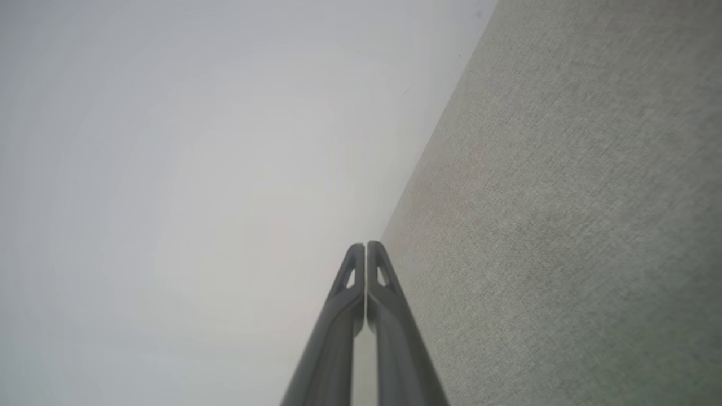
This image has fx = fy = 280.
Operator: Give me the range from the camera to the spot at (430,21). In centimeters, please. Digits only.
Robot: 46.3
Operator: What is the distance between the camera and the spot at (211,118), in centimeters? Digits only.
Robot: 47.6
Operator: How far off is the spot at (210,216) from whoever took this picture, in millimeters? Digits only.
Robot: 553
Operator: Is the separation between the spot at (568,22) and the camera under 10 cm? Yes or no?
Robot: No.
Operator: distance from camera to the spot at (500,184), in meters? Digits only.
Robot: 0.204
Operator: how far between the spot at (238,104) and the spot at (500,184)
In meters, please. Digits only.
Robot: 0.445
